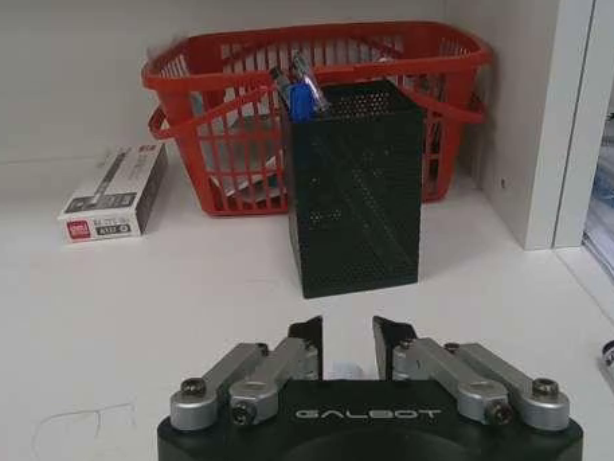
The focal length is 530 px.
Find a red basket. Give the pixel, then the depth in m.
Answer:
[360, 71], 0.336 m

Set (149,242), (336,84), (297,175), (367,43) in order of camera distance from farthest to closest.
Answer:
1. (367,43)
2. (149,242)
3. (336,84)
4. (297,175)

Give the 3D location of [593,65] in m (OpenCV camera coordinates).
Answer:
(0.161, -0.093, 0.286)

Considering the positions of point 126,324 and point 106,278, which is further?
point 106,278

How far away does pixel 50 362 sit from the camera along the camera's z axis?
0.29 metres

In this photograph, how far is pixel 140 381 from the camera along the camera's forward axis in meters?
0.27

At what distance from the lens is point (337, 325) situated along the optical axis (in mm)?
296

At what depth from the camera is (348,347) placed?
280 millimetres

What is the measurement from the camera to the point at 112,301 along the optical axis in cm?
33.3

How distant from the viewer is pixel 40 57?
506 millimetres

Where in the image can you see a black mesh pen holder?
[355,187]

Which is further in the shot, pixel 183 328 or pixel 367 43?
pixel 367 43

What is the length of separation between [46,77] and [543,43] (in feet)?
1.48

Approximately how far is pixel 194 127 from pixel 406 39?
0.800 ft

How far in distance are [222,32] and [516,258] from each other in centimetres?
33.3

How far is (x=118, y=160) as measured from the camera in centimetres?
48.1

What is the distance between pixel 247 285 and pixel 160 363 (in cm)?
7.6

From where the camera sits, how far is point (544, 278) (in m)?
0.32

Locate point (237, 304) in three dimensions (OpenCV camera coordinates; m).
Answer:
(-0.042, 0.044, 0.320)
